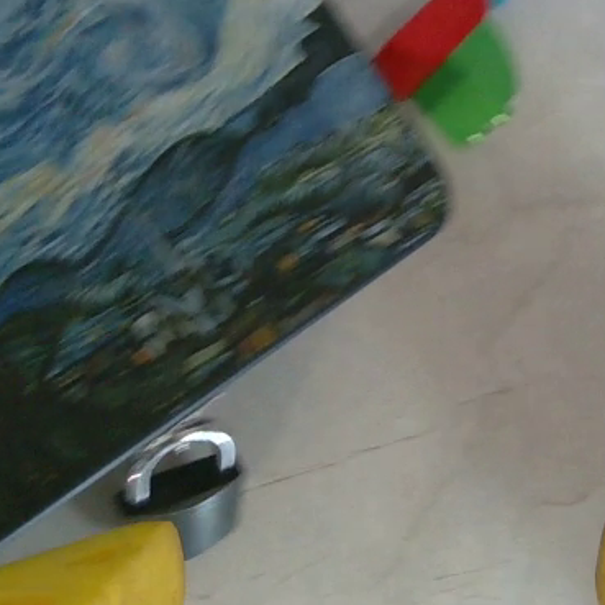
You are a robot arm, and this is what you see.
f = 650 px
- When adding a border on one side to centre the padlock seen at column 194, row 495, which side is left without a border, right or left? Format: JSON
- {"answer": "right"}
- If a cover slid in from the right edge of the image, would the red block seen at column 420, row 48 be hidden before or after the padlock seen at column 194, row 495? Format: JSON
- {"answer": "before"}
